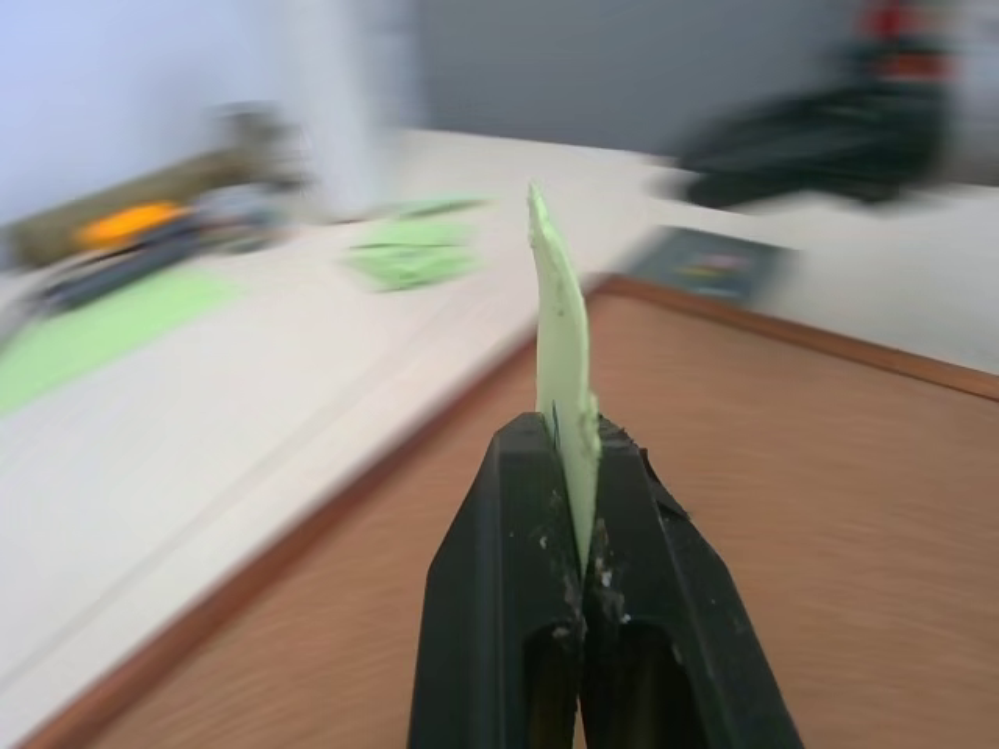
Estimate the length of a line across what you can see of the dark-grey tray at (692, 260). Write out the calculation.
Real size ≈ 9.1 cm
Opposite edges: (647, 250), (770, 278)
Size in the image = √((770 - 647)² + (278 - 250)²) = 126 px
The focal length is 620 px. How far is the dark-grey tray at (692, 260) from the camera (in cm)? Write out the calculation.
Distance from the camera = focal length · real size / size in the image = 620 · 9.1 / 126 = 44.8 cm
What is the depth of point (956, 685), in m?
0.182
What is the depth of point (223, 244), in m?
0.560
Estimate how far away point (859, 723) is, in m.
0.176
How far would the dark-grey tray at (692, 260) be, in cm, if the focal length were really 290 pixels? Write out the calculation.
Distance from the camera = focal length · real size / size in the image = 290 · 9.1 / 126 = 20.9 cm
